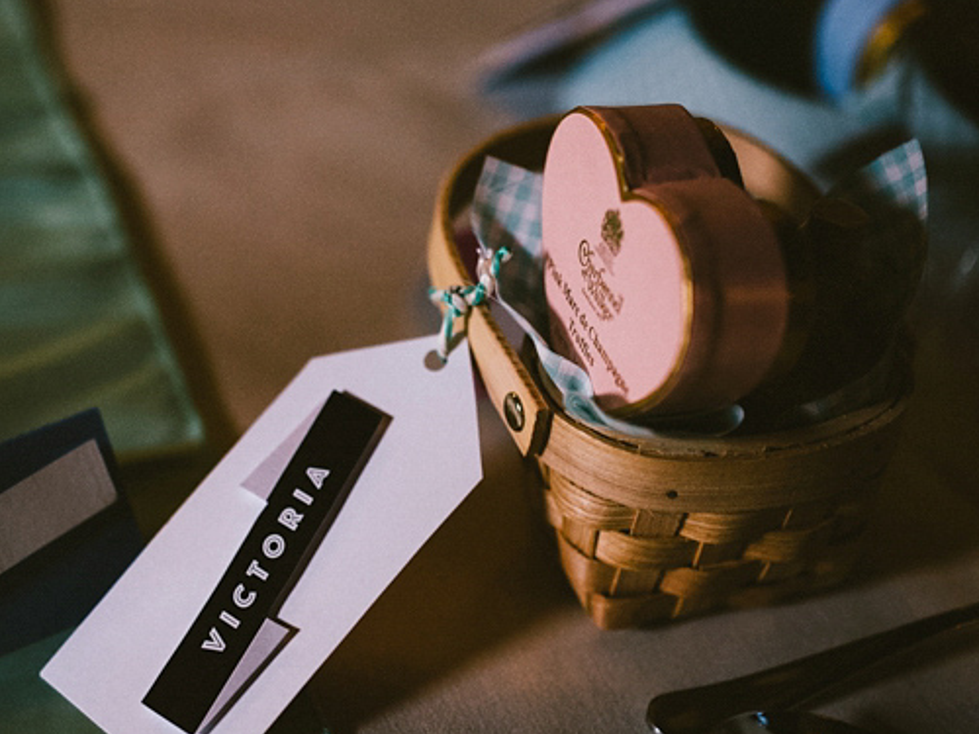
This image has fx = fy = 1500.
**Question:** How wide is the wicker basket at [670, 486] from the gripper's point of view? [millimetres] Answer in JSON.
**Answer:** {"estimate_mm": 117}

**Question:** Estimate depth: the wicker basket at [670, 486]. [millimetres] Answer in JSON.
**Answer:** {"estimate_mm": 328}

